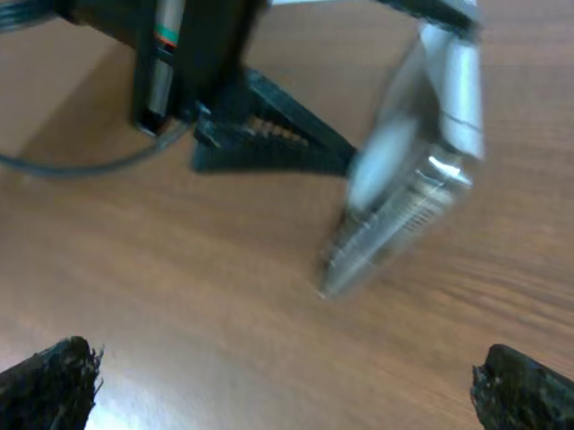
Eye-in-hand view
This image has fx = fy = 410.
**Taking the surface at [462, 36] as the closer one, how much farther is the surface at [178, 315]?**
Around 26.9 cm

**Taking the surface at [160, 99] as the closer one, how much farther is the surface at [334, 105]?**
Around 32.5 cm

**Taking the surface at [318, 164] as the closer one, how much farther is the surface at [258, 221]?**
Around 24.7 cm

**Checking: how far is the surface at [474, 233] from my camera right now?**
Around 33.5 cm

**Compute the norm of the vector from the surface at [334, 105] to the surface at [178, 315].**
Around 29.6 cm

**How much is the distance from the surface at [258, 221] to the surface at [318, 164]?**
Around 25.3 cm

